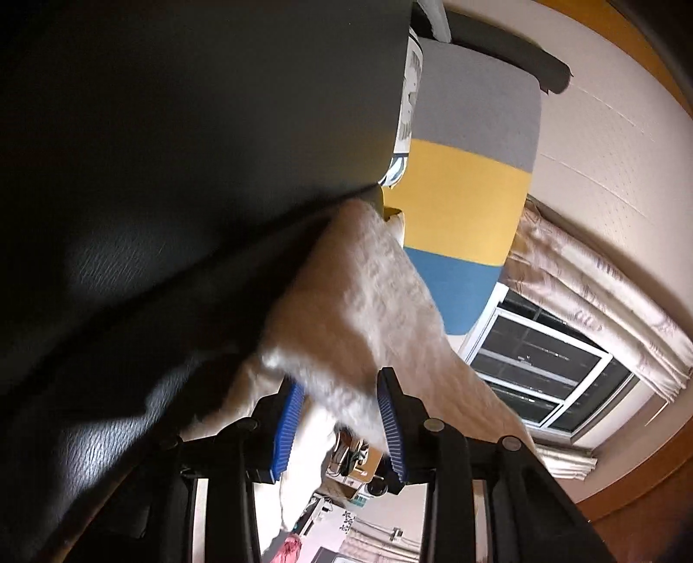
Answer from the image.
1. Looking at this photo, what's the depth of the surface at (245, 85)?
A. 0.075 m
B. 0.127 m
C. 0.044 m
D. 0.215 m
A
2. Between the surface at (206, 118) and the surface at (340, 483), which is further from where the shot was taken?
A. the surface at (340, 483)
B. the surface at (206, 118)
A
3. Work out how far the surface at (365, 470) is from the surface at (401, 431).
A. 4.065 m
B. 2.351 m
B
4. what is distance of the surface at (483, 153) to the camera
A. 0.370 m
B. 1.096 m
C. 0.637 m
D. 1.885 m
C
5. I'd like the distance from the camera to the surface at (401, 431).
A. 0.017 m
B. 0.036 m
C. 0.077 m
C
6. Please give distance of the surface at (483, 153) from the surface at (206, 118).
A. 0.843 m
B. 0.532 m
A
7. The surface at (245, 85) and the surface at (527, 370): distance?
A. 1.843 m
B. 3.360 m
A
